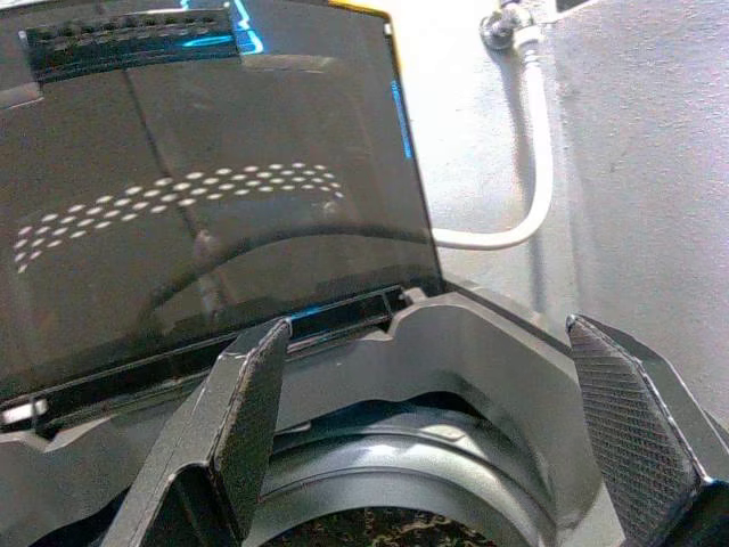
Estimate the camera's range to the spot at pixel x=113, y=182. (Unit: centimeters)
It's roughly 36.6 cm from the lens.
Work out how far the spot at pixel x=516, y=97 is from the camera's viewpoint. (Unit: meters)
It's 0.671 m away.
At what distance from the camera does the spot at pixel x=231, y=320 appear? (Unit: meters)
It's 0.417 m away.
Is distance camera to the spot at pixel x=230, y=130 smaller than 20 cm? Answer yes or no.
No
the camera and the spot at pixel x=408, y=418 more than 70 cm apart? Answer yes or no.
No
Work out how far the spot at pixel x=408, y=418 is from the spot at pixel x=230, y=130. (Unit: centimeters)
That's roughly 31.8 cm.
